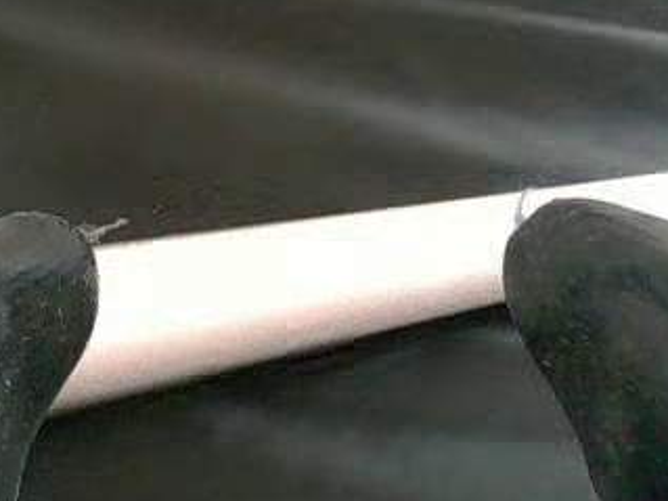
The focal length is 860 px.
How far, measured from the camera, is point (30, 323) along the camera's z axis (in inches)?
2.98

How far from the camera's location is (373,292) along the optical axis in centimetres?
25.2

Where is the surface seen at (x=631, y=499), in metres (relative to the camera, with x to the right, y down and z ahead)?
(0.026, 0.022, 0.081)

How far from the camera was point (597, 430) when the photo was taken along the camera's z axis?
0.285 ft

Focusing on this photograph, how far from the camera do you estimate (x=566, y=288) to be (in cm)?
8.9

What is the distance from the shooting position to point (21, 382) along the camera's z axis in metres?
0.08

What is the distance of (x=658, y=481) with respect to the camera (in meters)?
0.08

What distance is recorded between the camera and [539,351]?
0.332 feet

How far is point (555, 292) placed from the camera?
0.09 m

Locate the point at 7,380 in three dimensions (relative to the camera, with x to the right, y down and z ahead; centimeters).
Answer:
(-2.8, 1.1, 7.2)

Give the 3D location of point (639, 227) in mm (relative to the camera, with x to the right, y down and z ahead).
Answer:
(29, -2, 85)

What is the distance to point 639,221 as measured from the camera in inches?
3.45
